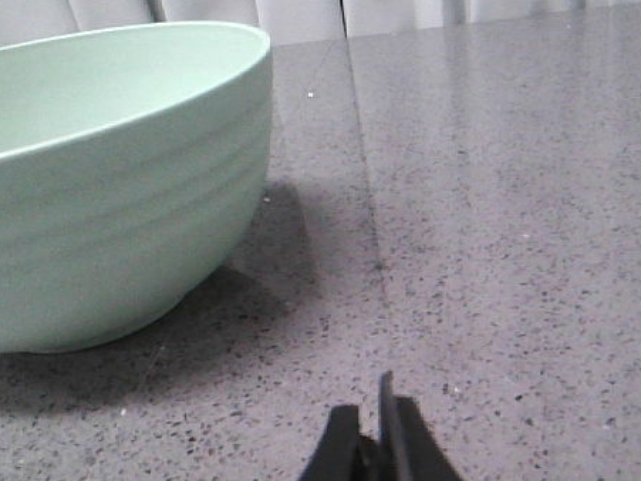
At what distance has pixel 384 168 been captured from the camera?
40.8 cm

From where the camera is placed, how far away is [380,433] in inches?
3.96

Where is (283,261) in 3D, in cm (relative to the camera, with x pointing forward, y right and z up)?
(32.6, -1.7, -1.0)

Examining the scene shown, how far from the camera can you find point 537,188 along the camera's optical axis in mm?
352

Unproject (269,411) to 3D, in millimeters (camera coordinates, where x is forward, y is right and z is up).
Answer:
(234, -17, -57)

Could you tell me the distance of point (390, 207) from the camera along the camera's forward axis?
361 millimetres

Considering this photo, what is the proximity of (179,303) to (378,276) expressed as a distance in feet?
0.285

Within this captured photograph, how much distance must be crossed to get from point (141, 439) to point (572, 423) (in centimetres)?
13.7

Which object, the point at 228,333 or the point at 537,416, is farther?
the point at 228,333

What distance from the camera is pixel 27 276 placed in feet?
0.722

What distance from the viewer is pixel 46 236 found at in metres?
0.213

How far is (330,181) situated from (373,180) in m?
0.025

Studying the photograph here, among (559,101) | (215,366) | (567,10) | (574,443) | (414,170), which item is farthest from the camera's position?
(567,10)

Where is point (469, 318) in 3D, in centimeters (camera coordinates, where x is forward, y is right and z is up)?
(26.1, 5.6, -2.9)

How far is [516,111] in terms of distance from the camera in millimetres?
460

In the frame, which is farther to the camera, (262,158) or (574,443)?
(262,158)

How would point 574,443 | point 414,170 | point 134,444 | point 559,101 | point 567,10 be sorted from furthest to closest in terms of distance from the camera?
point 567,10, point 559,101, point 414,170, point 134,444, point 574,443

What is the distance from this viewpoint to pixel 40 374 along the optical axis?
27.6cm

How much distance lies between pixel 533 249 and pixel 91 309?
0.179m

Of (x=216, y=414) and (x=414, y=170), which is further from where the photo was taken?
(x=414, y=170)

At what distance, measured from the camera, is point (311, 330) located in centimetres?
27.1

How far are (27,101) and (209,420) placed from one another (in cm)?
21.6

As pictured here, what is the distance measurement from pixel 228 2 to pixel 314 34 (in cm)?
9.6
